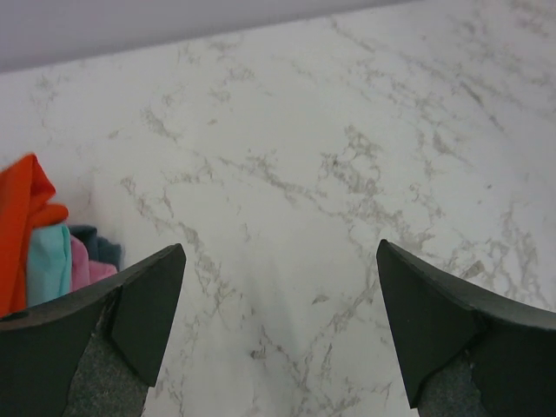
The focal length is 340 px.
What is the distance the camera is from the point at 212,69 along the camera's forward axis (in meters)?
0.430

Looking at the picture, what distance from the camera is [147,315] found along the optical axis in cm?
10.9

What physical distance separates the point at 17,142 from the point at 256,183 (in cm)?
27.6

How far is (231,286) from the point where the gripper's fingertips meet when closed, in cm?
14.0

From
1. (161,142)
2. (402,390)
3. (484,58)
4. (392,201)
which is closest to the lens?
(402,390)

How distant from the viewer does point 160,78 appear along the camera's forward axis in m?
0.424

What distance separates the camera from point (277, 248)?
29.3cm

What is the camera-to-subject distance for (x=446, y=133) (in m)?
0.356

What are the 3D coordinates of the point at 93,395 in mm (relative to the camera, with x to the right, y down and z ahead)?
(-44, 44, 79)

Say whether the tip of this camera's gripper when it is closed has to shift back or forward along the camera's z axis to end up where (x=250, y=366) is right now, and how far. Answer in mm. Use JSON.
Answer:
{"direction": "forward", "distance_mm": 94}

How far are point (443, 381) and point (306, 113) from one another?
1.080 ft

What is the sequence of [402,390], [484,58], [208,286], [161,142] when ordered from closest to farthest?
[402,390] < [208,286] < [161,142] < [484,58]

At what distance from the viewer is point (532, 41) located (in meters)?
0.436

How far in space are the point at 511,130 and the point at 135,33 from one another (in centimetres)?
47.2

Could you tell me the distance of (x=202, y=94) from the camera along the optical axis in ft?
1.327

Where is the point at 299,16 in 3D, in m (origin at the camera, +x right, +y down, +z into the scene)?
(0.023, -0.275, 0.482)

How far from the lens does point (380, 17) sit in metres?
0.479

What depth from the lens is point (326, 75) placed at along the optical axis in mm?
415

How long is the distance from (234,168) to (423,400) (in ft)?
0.902

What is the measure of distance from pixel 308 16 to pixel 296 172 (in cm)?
28.4

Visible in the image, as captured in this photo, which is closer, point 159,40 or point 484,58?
point 484,58

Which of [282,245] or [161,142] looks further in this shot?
[161,142]

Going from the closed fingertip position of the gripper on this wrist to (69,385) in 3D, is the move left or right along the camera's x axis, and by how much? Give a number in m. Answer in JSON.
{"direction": "left", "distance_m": 0.043}

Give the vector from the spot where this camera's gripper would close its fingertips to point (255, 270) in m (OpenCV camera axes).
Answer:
(-0.021, 0.032, 0.133)

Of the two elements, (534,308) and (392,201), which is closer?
(534,308)

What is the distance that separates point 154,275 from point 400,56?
42.8 cm

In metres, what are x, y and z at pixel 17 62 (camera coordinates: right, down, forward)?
(-0.351, -0.196, 0.447)
